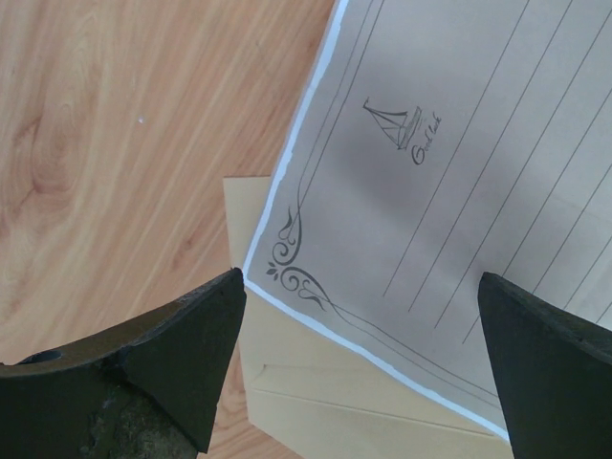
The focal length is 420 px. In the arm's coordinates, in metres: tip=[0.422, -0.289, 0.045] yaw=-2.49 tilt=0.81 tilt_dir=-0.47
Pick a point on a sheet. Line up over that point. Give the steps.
Sheet: at (525, 142)
Going straight down, the gripper lands at: (386, 266)
Error right in the picture ≈ 0.051 m
Error up in the picture ≈ 0.050 m
Picture right, in the arm's axes = (cos(yaw), sin(yaw)) = (cos(-2.49), sin(-2.49)) = (-0.795, -0.606)
Picture up, in the arm's axes = (-sin(yaw), cos(yaw)) = (0.606, -0.795)
Move = error right × picture right + error up × picture up = 0.051 × (-0.795, -0.606) + 0.050 × (0.606, -0.795) = (-0.010, -0.071) m
New position = tip + move = (0.422, -0.289) + (-0.010, -0.071) = (0.412, -0.360) m
Distance to move = √((-0.010)² + (-0.071)²) = 0.072 m
Lined up before moving (within 0.02 m)? 0.072 ≥ 0.02, so no
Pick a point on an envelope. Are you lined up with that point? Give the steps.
Envelope: at (328, 404)
Going straight down, the gripper lands at: (386, 266)
Error right in the picture ≈ -0.029 m
Error up in the picture ≈ -0.072 m
Picture right, in the arm's axes = (cos(yaw), sin(yaw)) = (cos(-2.49), sin(-2.49)) = (-0.795, -0.606)
Picture up, in the arm's axes = (-sin(yaw), cos(yaw)) = (0.606, -0.795)
Move = error right × picture right + error up × picture up = -0.029 × (-0.795, -0.606) + (-0.072) × (0.606, -0.795) = (-0.021, 0.075) m
New position = tip + move = (0.422, -0.289) + (-0.021, 0.075) = (0.401, -0.214) m
Distance to move = √((-0.021)² + 0.075²) = 0.078 m
Lined up (within 0.02 m)? 0.078 ≥ 0.02, so no
